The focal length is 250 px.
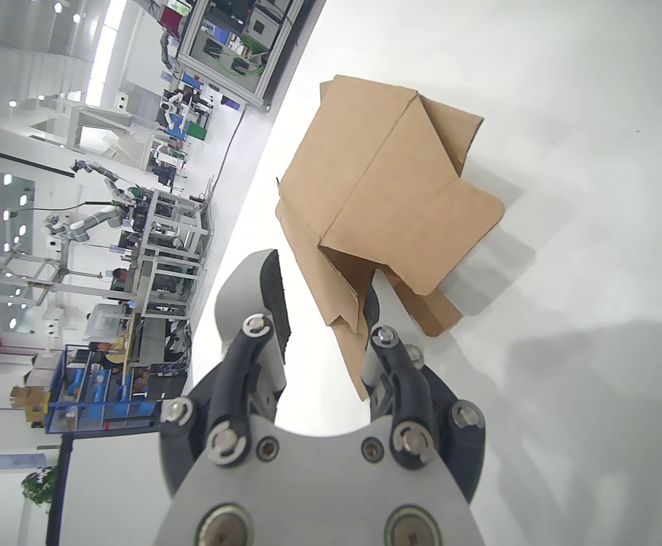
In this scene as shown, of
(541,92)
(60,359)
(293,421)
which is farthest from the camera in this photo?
(60,359)

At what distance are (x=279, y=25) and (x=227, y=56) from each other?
1.772 ft

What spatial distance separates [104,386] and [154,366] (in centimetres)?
184.1

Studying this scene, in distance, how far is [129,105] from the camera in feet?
16.434

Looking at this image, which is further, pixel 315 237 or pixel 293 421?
pixel 293 421

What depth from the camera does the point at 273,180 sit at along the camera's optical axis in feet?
1.127

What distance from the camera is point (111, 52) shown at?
14.282ft

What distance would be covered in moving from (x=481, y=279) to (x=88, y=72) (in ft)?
24.708

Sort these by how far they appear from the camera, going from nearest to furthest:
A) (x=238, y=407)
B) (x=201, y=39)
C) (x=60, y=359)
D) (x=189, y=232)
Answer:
(x=238, y=407), (x=201, y=39), (x=189, y=232), (x=60, y=359)

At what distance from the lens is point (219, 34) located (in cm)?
227.6

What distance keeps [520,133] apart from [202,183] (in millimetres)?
5232

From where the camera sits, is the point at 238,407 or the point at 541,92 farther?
the point at 541,92

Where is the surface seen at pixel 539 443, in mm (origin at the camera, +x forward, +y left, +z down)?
(87, -83, 64)

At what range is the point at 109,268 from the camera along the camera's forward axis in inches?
164.68

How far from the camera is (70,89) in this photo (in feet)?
14.365

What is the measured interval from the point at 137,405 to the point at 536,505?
18.427 feet

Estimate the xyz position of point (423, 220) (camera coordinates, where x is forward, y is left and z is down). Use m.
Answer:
(0.082, -0.034, -0.018)

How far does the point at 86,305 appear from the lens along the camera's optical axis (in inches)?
175.40

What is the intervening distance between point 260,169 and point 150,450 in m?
0.767

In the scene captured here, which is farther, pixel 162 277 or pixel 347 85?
pixel 162 277

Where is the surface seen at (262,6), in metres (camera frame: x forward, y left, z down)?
(1.948, 0.515, -2.302)

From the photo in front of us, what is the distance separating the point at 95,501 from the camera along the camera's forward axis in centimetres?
48.8

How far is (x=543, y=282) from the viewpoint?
3.81 inches
